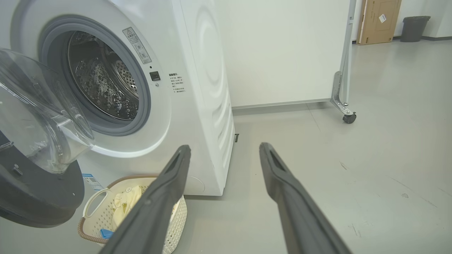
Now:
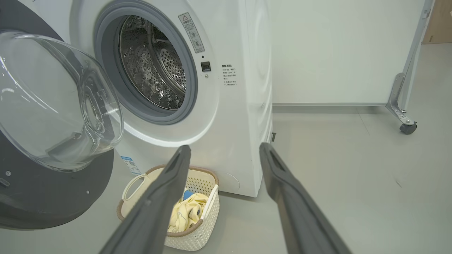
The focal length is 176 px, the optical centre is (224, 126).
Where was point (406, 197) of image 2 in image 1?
[349, 177]
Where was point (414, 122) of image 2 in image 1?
[354, 113]
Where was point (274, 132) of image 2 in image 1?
[236, 134]
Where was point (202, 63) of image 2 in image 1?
[151, 73]
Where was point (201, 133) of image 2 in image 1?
[160, 140]
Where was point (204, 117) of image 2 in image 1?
[161, 124]
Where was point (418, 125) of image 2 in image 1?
[358, 115]
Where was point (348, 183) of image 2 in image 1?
[302, 171]
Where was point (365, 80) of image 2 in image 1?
[310, 79]
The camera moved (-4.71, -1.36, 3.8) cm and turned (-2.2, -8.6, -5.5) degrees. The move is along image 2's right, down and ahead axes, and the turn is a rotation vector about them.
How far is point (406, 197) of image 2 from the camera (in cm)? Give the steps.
Same point in image 1: (349, 177)
Lens distortion: too large to triangulate
Depth ~ 52.6 cm
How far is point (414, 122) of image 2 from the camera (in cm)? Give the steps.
Same point in image 1: (354, 113)
Lens distortion: too large to triangulate
Depth ~ 74.9 cm
